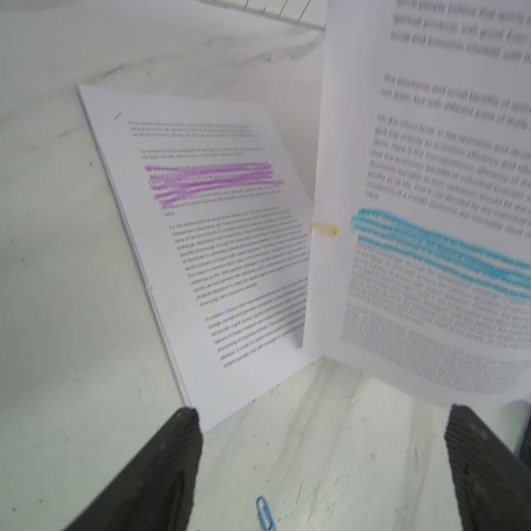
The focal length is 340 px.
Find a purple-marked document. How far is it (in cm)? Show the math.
Location: (214, 203)
Edges: (178, 98), (275, 385)
Span in pixels = sqrt((275 - 178)**2 + (385 - 98)**2) = 303 px
True span ~ 29.4 cm
Depth = focal length * true span / span in pixels = 340 * 29.4 / 303 = 33.0 cm
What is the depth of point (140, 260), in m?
0.270
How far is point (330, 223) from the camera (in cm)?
21.4
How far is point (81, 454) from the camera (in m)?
0.203
